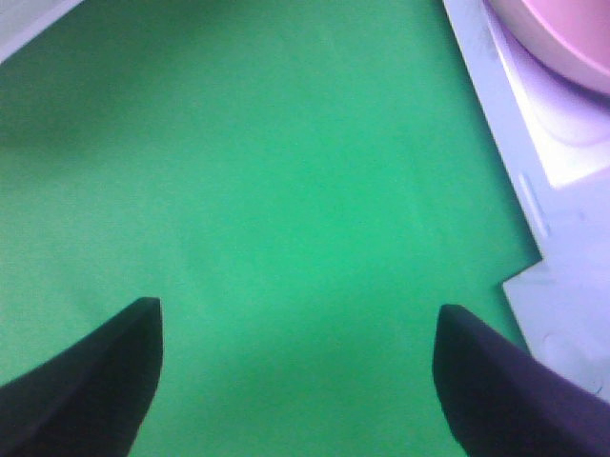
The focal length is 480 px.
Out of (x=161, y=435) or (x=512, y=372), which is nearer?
(x=512, y=372)

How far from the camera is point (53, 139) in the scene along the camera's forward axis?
0.787 ft

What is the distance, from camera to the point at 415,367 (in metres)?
0.277

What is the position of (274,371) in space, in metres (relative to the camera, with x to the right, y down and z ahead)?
(-0.017, 0.085, 0.254)

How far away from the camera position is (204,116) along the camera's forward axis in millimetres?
262

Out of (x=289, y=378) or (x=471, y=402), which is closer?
(x=471, y=402)

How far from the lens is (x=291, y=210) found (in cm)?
26.7

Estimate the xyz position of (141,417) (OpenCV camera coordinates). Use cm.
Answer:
(-3.6, 4.5, 10.6)

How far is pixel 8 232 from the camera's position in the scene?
0.754ft

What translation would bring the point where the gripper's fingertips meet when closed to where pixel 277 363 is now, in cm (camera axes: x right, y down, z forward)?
(-1.5, 5.0, 13.5)

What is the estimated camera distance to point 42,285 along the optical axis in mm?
231

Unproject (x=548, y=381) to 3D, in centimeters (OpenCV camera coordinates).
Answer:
(4.3, 3.0, 8.5)

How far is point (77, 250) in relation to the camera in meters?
0.237

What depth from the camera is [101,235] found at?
0.241 meters

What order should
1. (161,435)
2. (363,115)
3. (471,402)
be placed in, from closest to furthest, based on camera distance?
(471,402) → (161,435) → (363,115)

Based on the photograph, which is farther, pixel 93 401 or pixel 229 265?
pixel 229 265

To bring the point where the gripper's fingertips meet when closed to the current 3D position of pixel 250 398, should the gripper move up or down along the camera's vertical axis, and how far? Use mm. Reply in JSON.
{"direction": "down", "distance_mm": 66}

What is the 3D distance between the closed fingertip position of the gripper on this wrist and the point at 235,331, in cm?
14.0

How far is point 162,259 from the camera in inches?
9.69

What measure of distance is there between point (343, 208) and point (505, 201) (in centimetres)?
11.1

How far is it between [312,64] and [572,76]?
0.139 meters

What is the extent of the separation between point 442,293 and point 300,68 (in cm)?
15.9

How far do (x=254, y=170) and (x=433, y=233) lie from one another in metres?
0.116

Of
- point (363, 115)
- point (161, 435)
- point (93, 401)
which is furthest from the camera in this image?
point (363, 115)

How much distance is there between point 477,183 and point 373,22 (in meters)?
0.120

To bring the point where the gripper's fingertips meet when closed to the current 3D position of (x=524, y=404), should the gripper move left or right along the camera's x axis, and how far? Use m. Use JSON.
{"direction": "right", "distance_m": 0.037}

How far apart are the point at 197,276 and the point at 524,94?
0.662 ft
